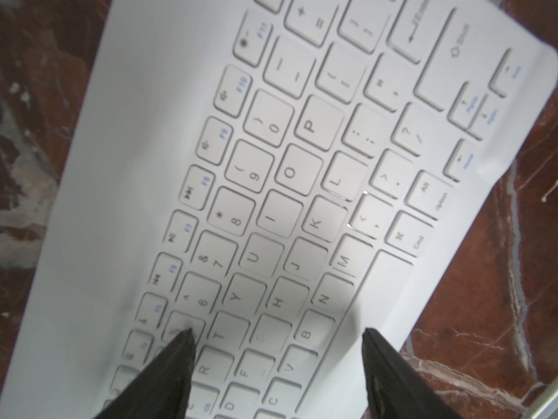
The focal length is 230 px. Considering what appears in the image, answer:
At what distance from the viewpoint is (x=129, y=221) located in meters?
0.084

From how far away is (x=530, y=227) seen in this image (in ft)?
0.357

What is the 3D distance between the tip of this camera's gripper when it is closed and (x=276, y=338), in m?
0.005

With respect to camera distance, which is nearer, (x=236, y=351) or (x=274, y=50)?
(x=274, y=50)

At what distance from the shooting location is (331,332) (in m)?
0.103

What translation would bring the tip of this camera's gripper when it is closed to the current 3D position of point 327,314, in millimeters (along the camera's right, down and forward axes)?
(21, -8, 5)

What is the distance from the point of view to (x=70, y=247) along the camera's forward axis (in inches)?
3.34

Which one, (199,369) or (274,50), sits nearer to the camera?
(274,50)

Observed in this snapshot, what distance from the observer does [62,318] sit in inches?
3.52

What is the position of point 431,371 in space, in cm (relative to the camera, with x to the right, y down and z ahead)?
(7.8, 7.7, 12.1)

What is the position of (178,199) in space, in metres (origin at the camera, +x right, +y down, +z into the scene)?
(-0.036, -0.003, 0.084)

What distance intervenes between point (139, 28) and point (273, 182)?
2.51 inches

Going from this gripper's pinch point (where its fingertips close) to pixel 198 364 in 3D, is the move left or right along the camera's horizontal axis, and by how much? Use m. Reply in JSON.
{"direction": "left", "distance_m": 0.033}

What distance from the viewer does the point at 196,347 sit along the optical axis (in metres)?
0.098

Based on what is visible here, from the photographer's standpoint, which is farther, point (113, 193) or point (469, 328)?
point (469, 328)

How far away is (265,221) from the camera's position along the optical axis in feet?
0.292

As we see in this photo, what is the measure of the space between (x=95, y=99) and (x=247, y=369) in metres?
0.114

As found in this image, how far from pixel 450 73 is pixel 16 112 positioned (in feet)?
0.493

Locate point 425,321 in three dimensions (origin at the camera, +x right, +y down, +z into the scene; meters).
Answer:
(0.070, 0.050, 0.113)

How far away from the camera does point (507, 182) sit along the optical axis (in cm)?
10.2

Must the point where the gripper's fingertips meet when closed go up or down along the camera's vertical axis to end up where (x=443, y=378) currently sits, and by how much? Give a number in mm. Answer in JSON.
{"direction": "down", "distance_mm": 32}

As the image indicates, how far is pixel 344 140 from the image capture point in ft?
0.282

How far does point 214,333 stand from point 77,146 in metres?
0.082

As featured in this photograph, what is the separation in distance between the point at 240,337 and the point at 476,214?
4.44 inches

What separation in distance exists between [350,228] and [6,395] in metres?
0.151
